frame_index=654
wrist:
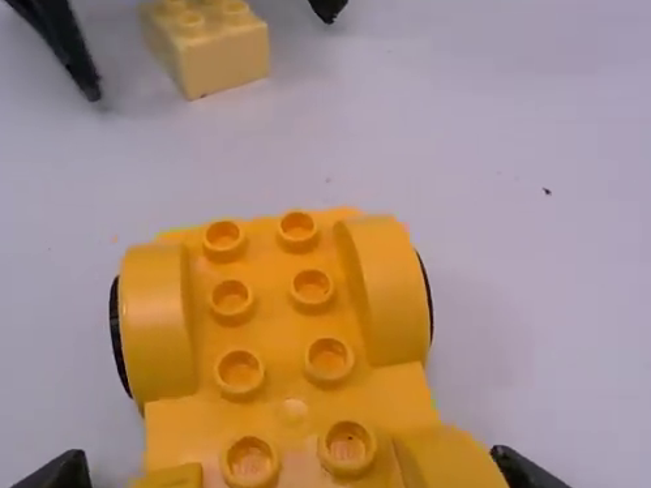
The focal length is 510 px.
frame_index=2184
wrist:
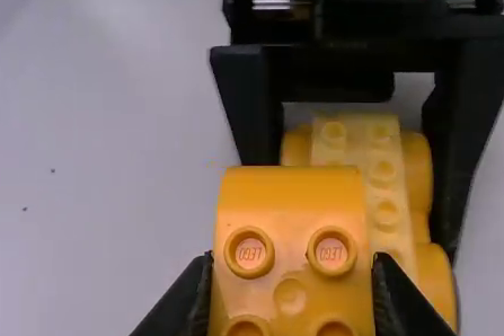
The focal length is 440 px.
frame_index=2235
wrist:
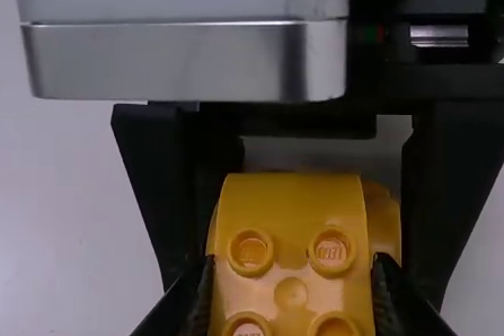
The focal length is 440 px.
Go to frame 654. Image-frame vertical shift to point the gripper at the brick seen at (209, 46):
up
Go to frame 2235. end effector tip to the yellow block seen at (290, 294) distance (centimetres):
0.8
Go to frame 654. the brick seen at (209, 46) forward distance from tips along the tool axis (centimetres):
11.5
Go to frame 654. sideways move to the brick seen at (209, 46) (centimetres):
left by 2.6
